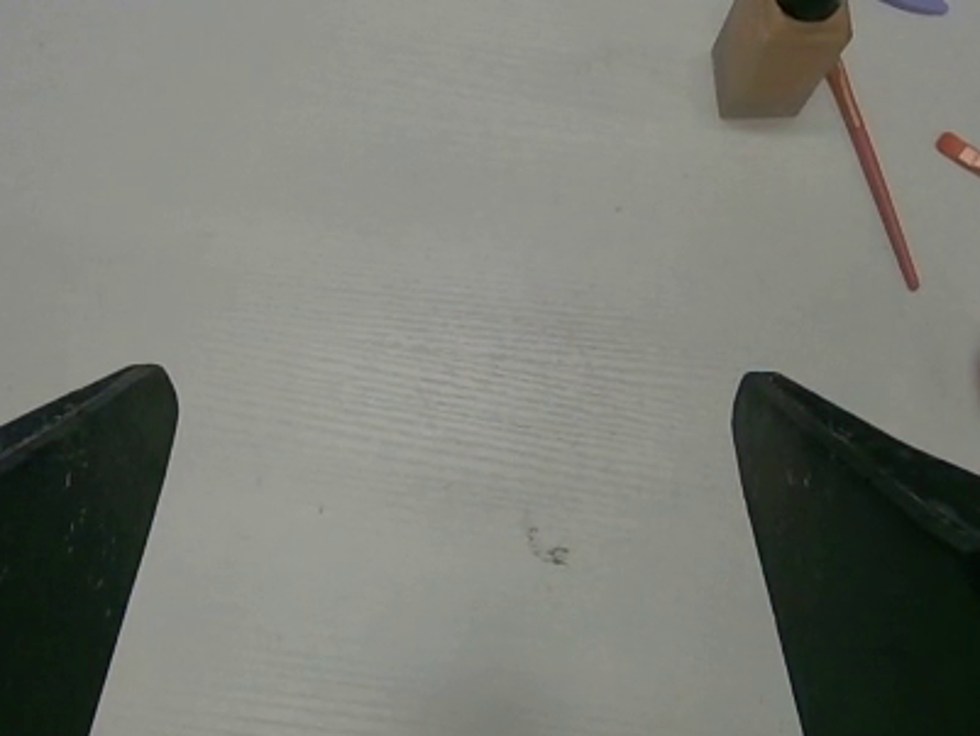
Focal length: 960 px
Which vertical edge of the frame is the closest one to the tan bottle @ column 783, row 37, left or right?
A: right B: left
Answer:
A
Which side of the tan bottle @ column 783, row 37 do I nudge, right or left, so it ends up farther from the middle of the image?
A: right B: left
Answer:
B
